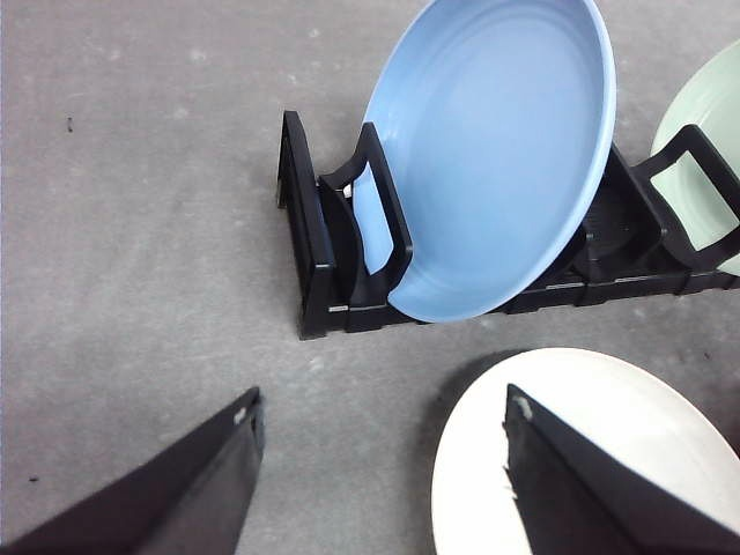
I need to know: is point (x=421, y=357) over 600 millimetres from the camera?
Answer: No.
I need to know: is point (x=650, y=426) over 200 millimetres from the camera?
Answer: Yes.
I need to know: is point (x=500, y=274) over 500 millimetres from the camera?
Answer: No.
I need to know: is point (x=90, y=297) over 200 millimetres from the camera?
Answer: Yes.
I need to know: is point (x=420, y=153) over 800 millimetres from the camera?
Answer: No.
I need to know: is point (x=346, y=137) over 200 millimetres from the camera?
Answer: Yes.
